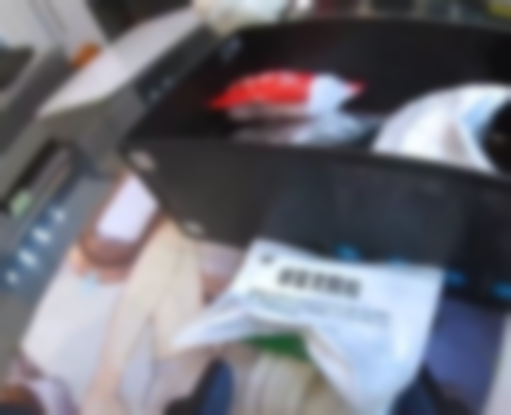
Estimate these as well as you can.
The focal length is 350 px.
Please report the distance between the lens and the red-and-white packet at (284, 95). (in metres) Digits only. 0.169
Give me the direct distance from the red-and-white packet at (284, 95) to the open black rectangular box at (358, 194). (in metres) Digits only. 0.085
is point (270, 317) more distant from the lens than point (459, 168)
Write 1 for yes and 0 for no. 1
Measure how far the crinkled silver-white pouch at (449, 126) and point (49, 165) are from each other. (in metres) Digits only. 1.819
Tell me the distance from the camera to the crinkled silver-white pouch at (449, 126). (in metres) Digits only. 0.119
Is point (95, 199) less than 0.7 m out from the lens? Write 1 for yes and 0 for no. 1
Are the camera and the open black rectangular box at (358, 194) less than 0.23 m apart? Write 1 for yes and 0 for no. 1
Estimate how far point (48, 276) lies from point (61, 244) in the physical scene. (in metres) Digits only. 0.034
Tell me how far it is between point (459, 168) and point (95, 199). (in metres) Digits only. 0.309
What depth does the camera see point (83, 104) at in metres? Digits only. 0.842
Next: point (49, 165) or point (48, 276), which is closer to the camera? point (48, 276)
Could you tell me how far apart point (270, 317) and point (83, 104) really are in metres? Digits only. 0.926
